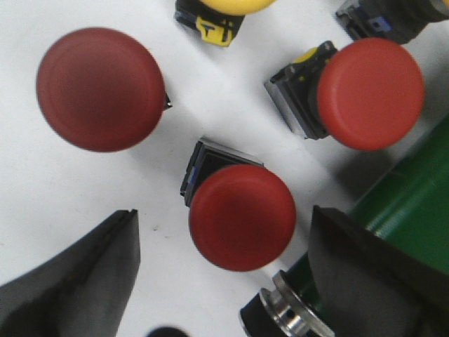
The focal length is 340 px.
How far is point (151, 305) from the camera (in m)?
0.20
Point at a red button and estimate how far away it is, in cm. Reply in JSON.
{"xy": [102, 91], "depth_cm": 10.6}
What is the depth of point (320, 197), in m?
0.20
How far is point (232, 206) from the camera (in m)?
0.12
